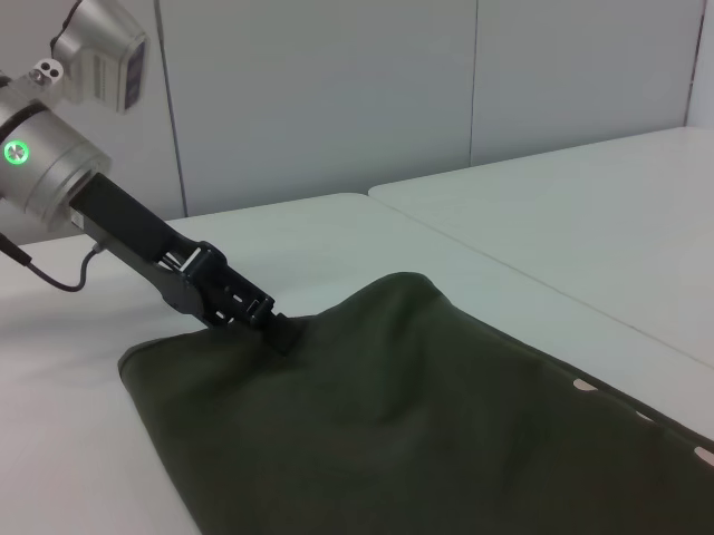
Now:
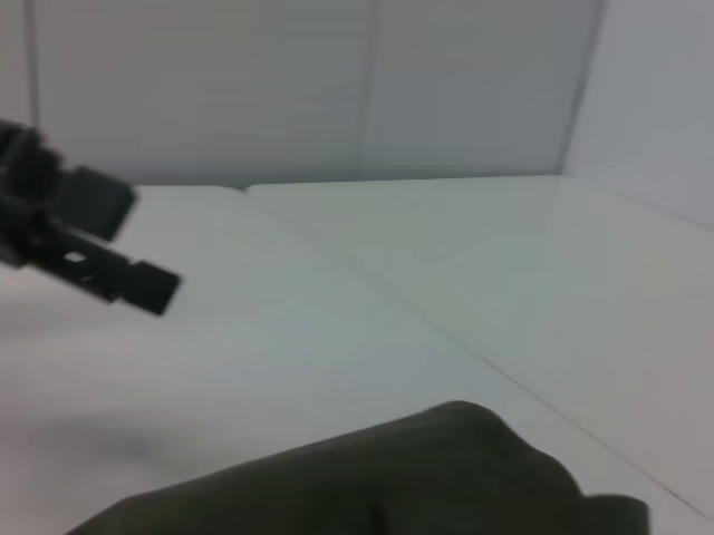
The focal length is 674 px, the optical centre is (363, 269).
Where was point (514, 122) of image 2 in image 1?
[627, 79]
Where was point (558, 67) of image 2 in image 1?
[666, 15]
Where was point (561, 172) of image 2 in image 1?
[686, 123]
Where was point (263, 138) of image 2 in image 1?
[375, 141]
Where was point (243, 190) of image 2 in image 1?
[366, 193]
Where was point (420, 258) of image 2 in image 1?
[548, 233]
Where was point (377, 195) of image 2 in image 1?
[493, 178]
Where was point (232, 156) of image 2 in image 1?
[349, 163]
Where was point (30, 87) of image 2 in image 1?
[166, 131]
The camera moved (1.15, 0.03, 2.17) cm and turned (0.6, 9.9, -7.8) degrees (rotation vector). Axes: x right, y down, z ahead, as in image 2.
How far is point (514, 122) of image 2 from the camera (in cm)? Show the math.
Same point in image 1: (627, 79)
Lens distortion: small
Without the rotation = (627, 79) rotated by (-0.6, -9.9, 7.8) degrees = (521, 124)
Shift in x = 521 - 514 = 7 px, too small to triangulate
Depth by eye ~ 105.2 cm
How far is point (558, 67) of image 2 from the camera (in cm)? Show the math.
Same point in image 1: (666, 15)
Lens distortion: small
Without the rotation = (666, 15) rotated by (-0.6, -9.9, 7.8) degrees = (563, 72)
Shift in x = 563 - 558 = 5 px, too small to triangulate
Depth by eye ~ 105.2 cm
